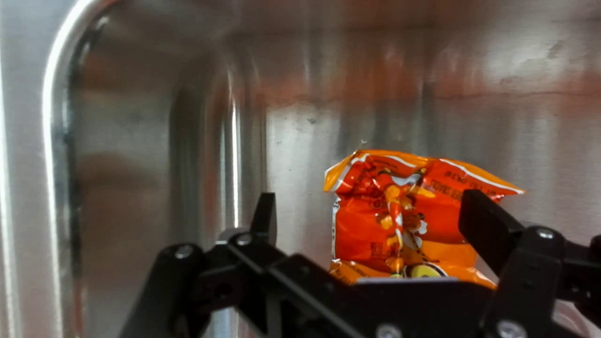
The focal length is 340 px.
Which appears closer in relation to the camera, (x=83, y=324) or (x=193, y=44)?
(x=83, y=324)

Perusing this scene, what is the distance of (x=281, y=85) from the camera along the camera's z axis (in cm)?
21.4

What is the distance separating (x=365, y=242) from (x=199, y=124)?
0.113m

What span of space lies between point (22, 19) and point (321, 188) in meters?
0.161

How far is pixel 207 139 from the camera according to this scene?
198 mm

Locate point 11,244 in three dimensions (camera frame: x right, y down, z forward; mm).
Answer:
(-107, 27, 126)

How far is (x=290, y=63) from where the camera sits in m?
0.211

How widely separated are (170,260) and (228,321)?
122 millimetres

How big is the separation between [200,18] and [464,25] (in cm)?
14.4

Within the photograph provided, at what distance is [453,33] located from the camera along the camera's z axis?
19.7 centimetres

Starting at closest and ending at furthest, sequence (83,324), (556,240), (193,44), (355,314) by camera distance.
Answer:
(355,314) → (556,240) → (83,324) → (193,44)

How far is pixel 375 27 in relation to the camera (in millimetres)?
196

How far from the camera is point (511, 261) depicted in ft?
0.309

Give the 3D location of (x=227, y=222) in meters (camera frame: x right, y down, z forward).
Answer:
(-0.045, 0.031, 0.206)

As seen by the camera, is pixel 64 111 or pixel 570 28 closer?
pixel 64 111

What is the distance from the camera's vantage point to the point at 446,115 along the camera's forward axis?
203 mm

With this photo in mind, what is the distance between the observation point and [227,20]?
166mm
